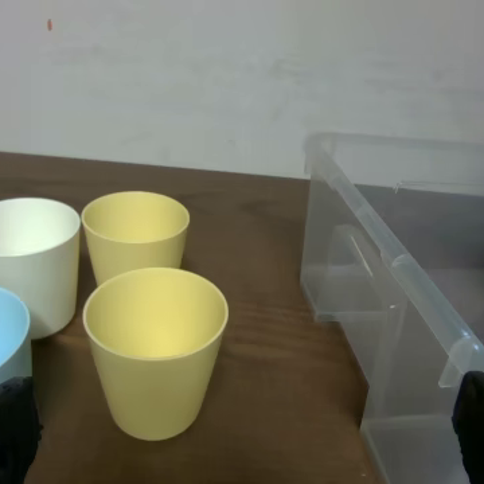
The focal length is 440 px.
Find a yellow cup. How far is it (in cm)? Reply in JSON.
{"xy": [156, 311], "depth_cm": 27.3}
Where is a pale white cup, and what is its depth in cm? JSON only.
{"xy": [18, 234], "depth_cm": 32.5}
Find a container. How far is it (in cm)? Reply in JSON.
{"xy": [410, 233], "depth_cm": 42.4}
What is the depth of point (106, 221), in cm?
33.4
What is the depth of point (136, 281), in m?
0.261
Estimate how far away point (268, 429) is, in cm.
27.6
